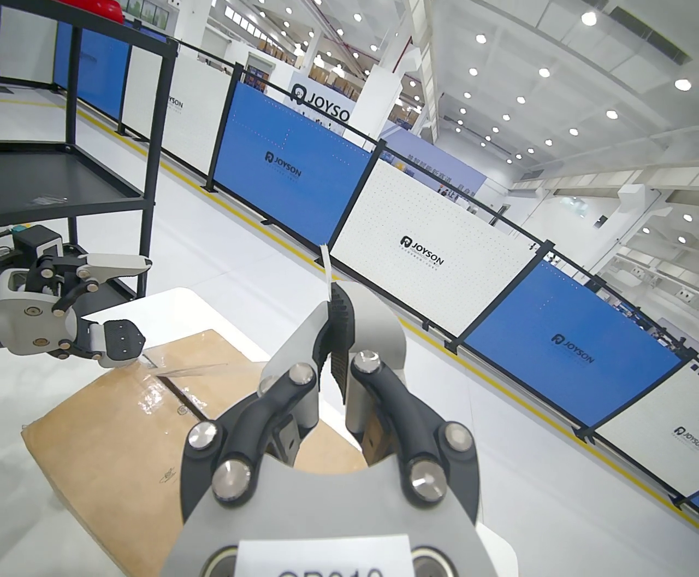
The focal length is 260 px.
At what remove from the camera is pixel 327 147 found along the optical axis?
6.751ft

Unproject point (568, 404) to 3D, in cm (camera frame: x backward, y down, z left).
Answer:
(-217.1, 100.5, -199.4)

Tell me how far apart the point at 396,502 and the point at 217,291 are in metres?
1.67

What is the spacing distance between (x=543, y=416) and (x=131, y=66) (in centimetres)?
496.8

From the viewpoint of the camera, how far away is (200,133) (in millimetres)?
2361

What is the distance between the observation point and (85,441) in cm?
23.6

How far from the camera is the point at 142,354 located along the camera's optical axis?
32.6cm

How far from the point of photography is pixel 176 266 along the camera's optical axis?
155.8 centimetres

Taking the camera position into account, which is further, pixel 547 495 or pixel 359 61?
pixel 359 61

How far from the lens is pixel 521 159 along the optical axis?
18.553 feet

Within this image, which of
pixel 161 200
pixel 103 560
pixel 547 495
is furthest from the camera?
pixel 161 200

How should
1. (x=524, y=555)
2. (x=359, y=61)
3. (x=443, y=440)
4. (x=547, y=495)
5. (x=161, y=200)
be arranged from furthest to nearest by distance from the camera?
(x=359, y=61) → (x=161, y=200) → (x=547, y=495) → (x=524, y=555) → (x=443, y=440)

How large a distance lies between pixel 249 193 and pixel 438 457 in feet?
8.77

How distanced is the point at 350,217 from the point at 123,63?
104.80 inches

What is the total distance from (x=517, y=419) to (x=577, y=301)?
1.02 meters

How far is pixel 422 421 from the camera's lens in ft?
0.23

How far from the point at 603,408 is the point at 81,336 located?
3.24m

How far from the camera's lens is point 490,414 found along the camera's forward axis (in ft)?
6.11

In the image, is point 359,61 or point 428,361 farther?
point 359,61

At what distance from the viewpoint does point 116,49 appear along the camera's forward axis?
7.459 feet

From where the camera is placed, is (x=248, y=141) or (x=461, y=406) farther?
(x=248, y=141)

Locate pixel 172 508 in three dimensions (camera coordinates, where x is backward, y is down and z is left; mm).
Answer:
(-231, 199, 150)

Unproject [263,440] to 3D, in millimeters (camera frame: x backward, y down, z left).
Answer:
(-65, 37, 18)
